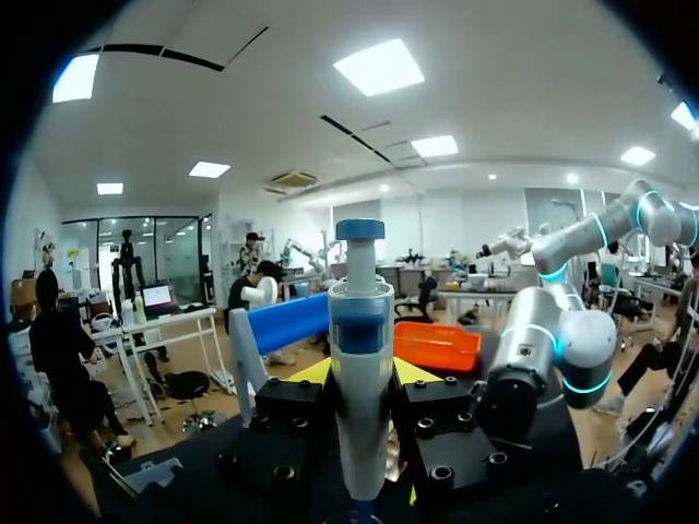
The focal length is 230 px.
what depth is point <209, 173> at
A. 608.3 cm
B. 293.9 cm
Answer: B
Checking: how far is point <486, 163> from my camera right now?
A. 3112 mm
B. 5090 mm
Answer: A
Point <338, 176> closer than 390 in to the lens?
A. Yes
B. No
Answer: A
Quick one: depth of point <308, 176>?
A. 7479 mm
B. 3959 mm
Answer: B
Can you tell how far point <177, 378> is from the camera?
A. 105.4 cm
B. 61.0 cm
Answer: A
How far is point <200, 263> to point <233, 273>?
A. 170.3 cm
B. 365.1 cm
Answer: A
